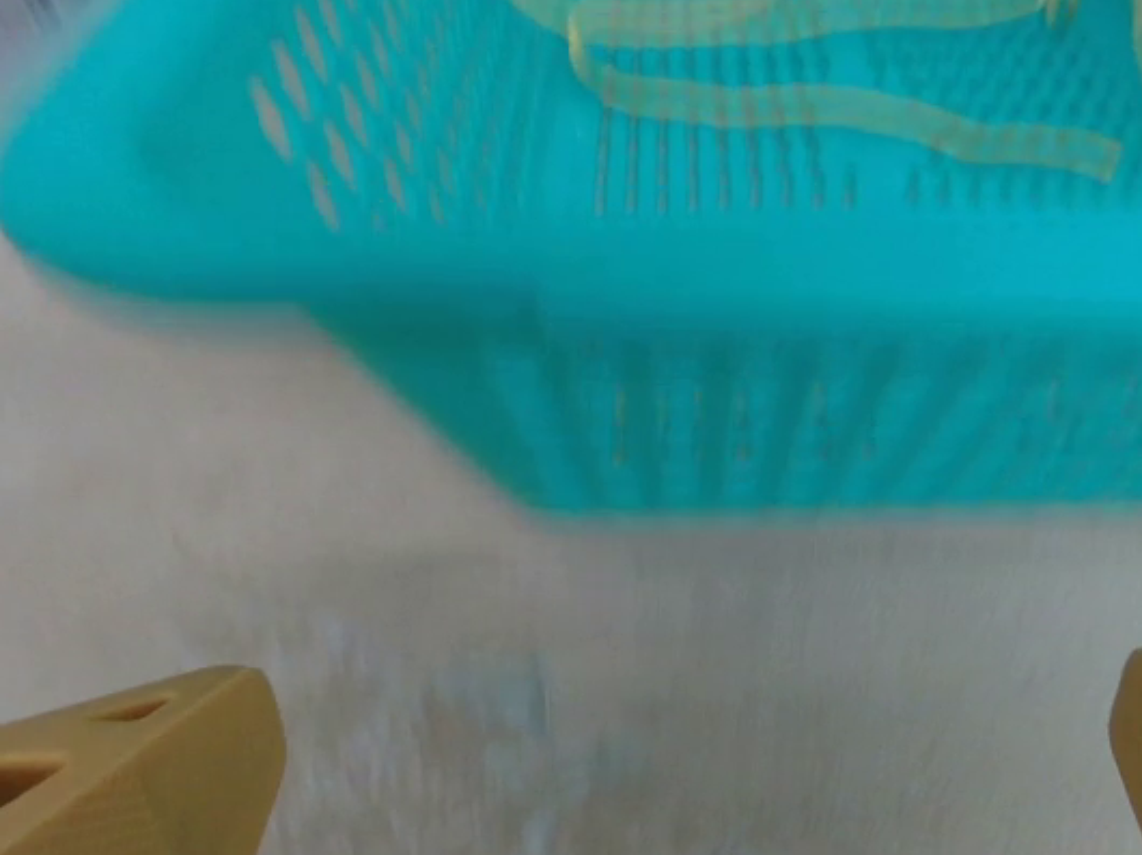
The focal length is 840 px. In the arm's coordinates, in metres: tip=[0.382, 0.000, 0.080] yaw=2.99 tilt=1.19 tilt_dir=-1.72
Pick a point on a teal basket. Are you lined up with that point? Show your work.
Teal basket: pixel (649, 315)
Spot straight below the gripper: (690, 837)
Offset right in the image ≈ -0.003 m
Offset up in the image ≈ 0.017 m
Image right, in the arm's axes = (cos(yaw), sin(yaw)) = (cos(2.99), sin(2.99)) = (-0.989, 0.151)
Image up, in the arm's axes = (-sin(yaw), cos(yaw)) = (-0.151, -0.989)
Move = offset right × image right + offset up × image up = -0.003 × (-0.989, 0.151) + 0.017 × (-0.151, -0.989) = (0.000, -0.017) m
Target = tip + move = (0.382, 0.000) + (0.000, -0.017) = (0.382, -0.017) m
Distance to move = √(0.000² + (-0.017)²) = 0.017 m
Lined up (within 0.02 m)? 0.017 < 0.02, so yes
